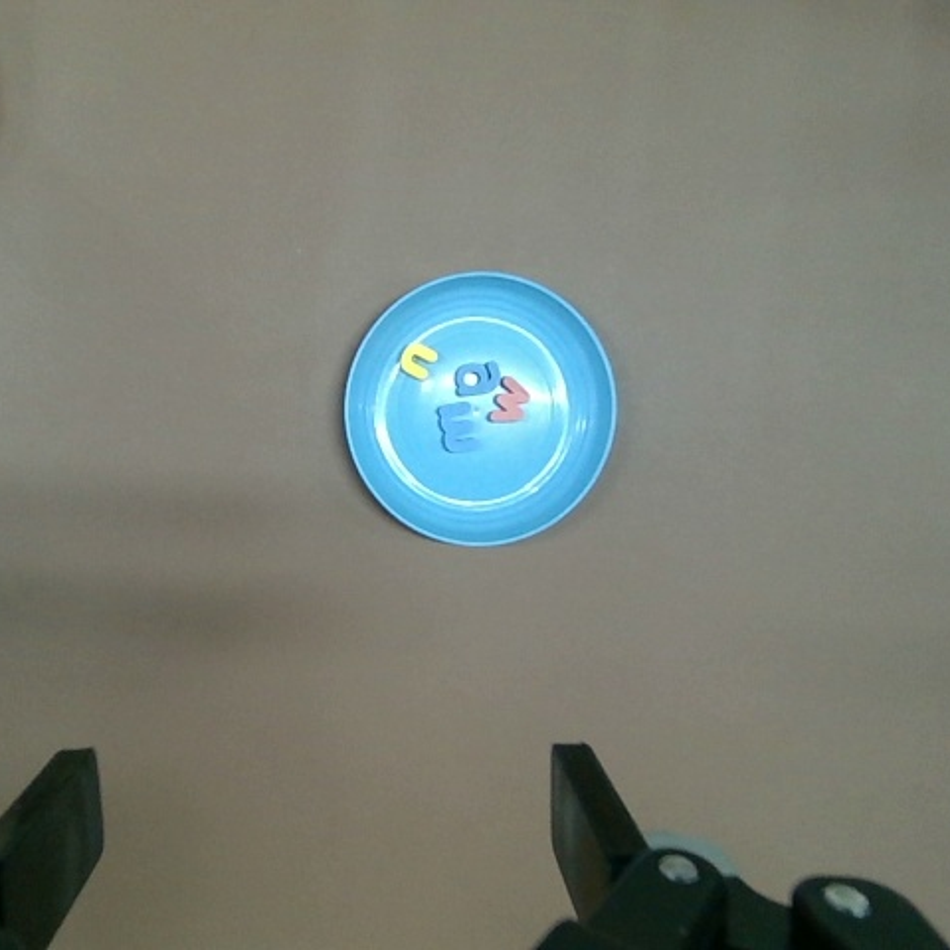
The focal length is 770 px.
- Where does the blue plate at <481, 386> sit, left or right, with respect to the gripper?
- right
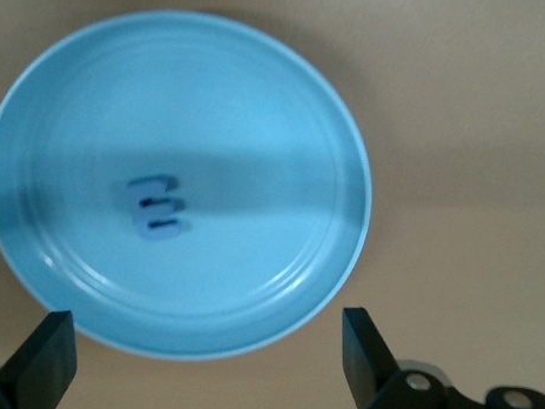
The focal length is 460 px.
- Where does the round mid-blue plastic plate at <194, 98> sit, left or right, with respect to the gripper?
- left
